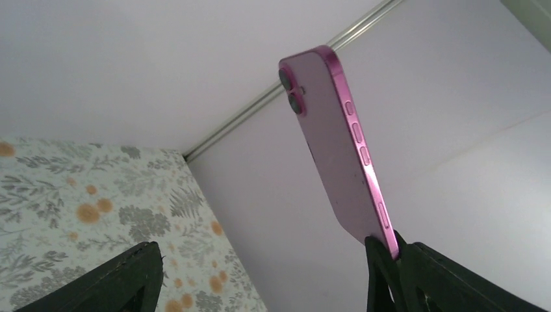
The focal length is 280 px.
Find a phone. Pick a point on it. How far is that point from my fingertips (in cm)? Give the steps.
Where the fingertips would meet: pixel (282, 257), depth: about 9.5 cm
Phone: pixel (312, 78), depth: about 15.6 cm
Ahead = object depth - fingertip depth = 15.6 - 9.5 = 6.1 cm
Right of the fingertips: about 1.8 cm
Down from the fingertips: about -7.7 cm
Straight-line distance = sqrt(ahead^2 + right^2 + down^2) = sqrt(6.1^2 + 1.8^2 + (-7.7)^2) = 10.0 cm
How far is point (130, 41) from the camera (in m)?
0.425
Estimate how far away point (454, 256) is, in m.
0.700
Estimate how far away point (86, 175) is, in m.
0.539
